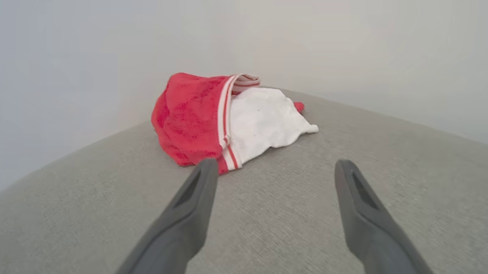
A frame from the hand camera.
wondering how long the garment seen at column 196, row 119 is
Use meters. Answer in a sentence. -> In the real world, the longest dimension of the garment seen at column 196, row 119 is about 0.215 m.
